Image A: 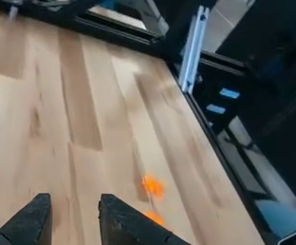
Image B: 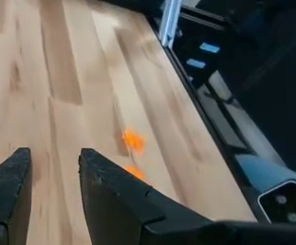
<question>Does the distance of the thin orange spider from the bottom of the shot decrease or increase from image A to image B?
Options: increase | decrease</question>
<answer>increase</answer>
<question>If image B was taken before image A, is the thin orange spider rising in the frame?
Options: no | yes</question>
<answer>no</answer>
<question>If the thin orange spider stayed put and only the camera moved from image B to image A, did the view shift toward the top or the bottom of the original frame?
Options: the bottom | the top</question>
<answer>the top</answer>
